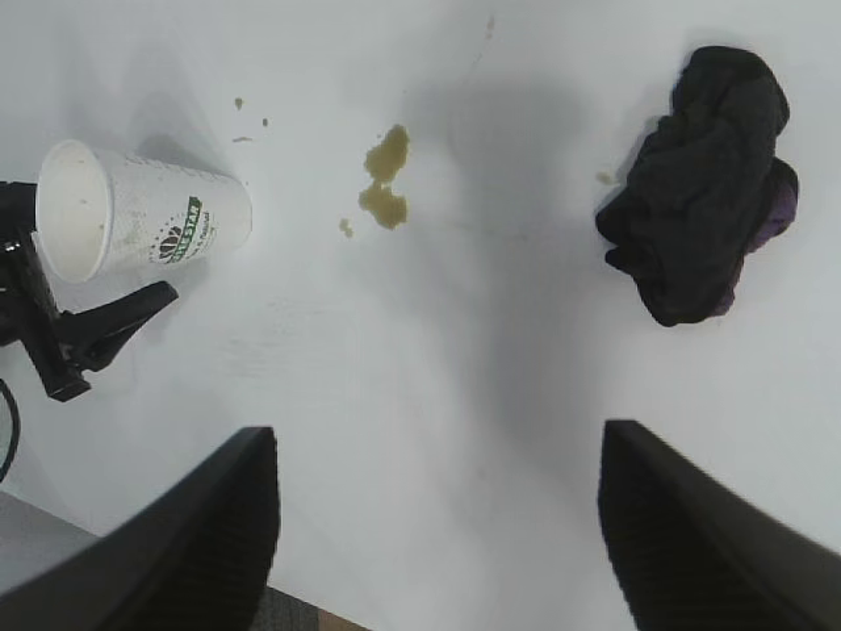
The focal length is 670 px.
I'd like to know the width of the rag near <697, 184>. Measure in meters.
About 0.066 m.
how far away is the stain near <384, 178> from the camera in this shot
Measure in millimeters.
About 413 mm from the camera.
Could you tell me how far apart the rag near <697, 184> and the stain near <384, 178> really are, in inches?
Estimated: 7.8 in.
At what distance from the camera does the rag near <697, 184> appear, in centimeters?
I'd say 27.1 cm.
